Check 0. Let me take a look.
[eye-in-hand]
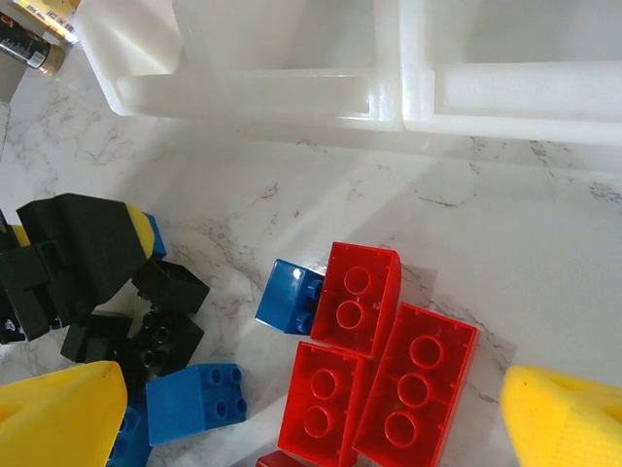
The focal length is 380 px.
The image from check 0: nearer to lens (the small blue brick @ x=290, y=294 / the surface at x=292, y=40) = small blue brick @ x=290, y=294
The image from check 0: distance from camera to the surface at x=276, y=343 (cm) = 21.1
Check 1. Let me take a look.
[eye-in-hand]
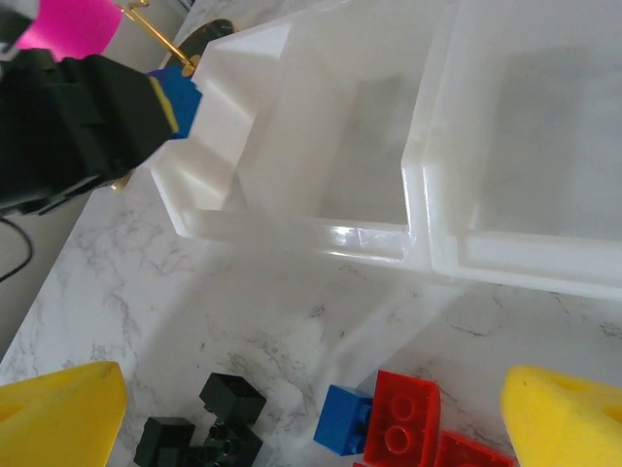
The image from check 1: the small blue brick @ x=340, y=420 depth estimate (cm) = 20.6
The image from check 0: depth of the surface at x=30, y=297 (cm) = 17.5
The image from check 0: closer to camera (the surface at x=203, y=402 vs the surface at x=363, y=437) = surface at x=363, y=437
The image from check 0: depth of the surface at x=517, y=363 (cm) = 15.6
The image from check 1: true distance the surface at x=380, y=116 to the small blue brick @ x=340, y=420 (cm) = 22.8
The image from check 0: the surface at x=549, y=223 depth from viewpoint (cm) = 16.4
